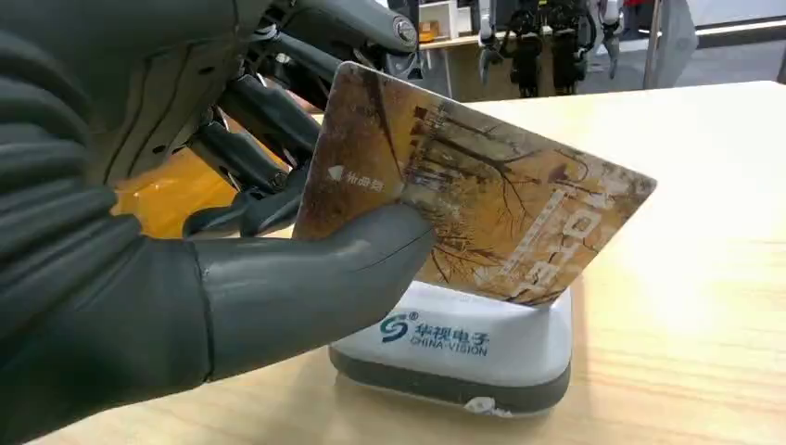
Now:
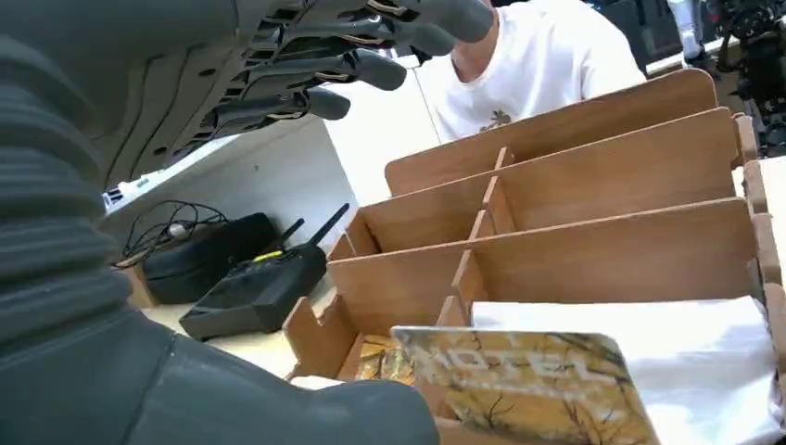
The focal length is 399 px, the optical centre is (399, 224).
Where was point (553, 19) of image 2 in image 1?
out of view
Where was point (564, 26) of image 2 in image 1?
out of view
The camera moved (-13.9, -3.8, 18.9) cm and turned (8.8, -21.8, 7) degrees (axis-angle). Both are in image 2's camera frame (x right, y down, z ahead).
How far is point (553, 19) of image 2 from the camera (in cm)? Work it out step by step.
Match in image 1: out of view, so can't triangulate
Estimated depth ~ 70.9 cm
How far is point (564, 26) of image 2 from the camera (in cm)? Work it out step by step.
Match in image 1: out of view, so can't triangulate
Estimated depth ~ 70.1 cm
